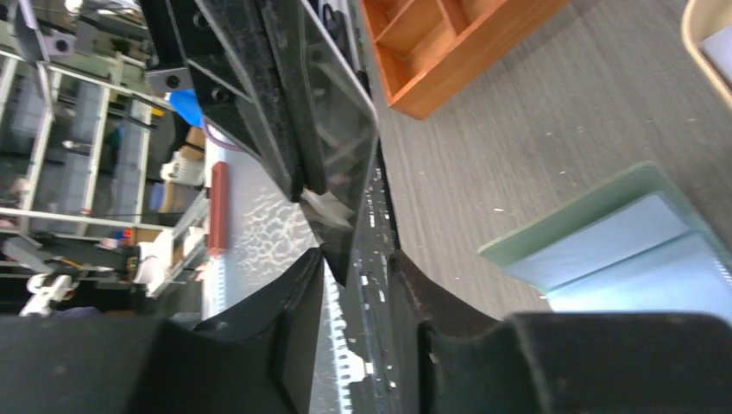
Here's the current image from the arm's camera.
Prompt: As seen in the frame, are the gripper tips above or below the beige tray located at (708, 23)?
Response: The gripper tips appear below the beige tray located at (708, 23) in the frame.

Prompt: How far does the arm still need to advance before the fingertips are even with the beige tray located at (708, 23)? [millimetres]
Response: Something like 134 millimetres.

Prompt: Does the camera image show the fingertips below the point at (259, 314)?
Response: No.

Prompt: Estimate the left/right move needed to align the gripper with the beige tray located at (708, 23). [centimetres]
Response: Close to 20.0 centimetres to the right.

